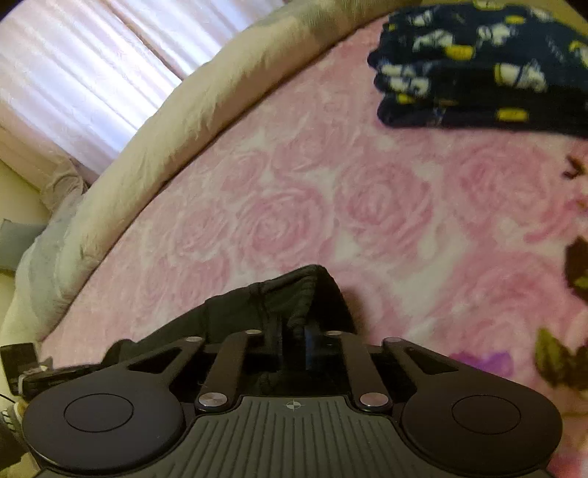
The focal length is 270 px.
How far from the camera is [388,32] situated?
241 mm

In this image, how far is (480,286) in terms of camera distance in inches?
5.76

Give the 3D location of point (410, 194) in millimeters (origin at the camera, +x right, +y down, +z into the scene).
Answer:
(101, -51, 213)

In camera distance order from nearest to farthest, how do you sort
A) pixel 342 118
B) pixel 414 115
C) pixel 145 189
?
1. pixel 414 115
2. pixel 342 118
3. pixel 145 189

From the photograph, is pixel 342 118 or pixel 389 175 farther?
pixel 342 118

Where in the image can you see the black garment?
(297, 294)

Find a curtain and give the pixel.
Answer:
(74, 73)

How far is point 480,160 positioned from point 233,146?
43.2 centimetres

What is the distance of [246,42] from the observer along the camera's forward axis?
0.54 metres

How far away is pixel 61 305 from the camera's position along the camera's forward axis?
0.73 meters

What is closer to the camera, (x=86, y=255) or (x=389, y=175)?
(x=389, y=175)

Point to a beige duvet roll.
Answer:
(183, 121)

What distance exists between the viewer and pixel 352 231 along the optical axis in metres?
0.23

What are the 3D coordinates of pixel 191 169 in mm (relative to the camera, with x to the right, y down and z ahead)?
(-223, -187, 557)

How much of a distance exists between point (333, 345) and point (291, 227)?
19.9 cm

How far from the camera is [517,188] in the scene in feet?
0.50

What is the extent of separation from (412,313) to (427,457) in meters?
0.14

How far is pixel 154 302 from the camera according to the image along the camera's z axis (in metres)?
0.39

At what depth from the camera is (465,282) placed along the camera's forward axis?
0.506 ft

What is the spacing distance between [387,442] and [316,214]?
0.785 ft
